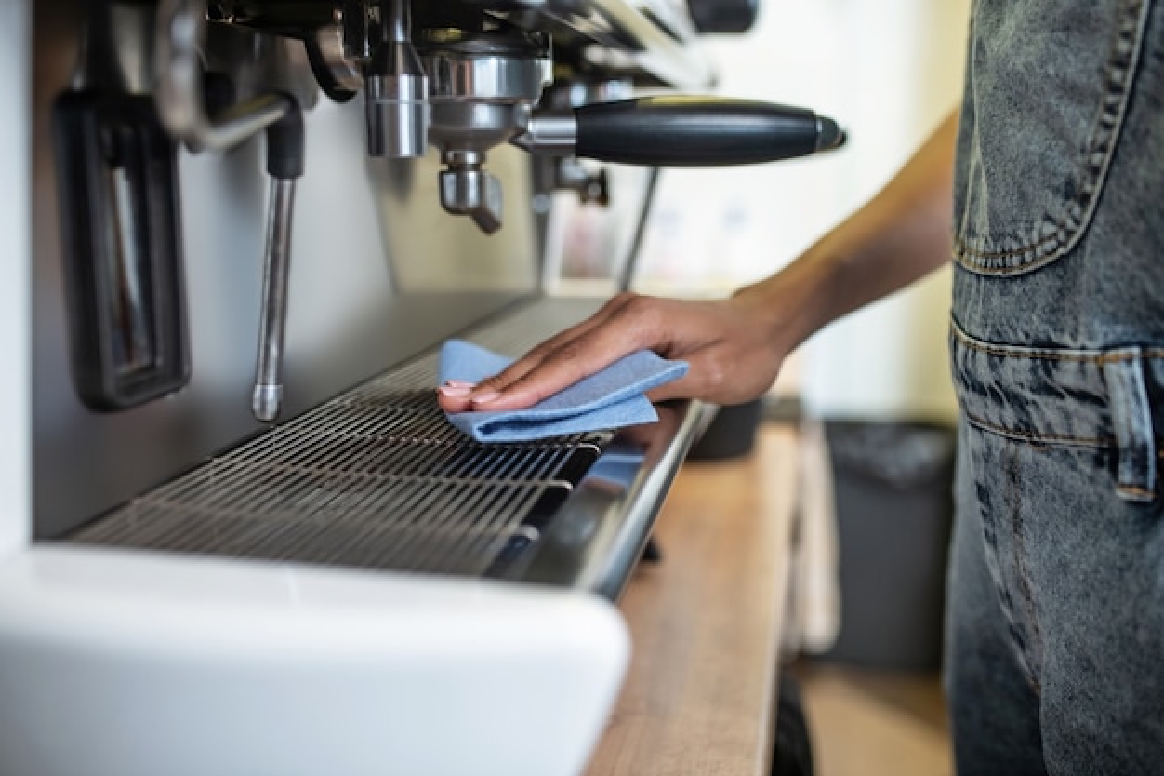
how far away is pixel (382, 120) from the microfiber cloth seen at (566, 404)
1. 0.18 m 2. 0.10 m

1

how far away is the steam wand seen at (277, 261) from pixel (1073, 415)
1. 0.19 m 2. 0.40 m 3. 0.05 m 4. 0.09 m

2

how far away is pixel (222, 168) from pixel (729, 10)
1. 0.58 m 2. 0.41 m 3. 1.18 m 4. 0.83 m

1

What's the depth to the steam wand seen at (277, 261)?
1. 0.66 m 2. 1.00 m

2

